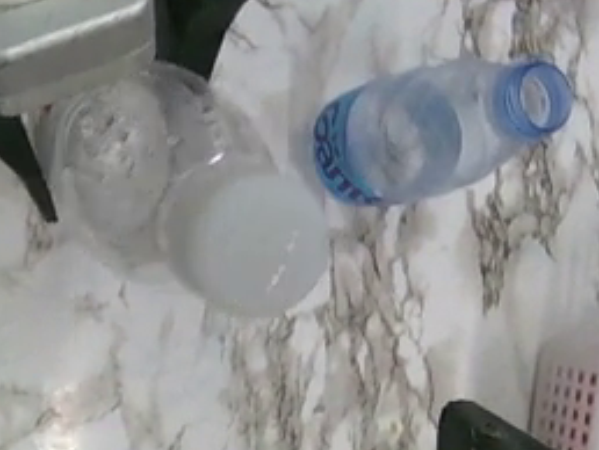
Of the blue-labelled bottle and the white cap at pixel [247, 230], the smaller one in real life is the white cap.
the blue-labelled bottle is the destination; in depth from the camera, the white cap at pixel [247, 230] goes farther
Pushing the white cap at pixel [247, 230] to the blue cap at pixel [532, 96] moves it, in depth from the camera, farther
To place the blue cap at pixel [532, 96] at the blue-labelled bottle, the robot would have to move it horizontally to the left in the image.
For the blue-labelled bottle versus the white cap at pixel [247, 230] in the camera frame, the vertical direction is up.
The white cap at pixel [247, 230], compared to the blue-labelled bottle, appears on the left side in the image.
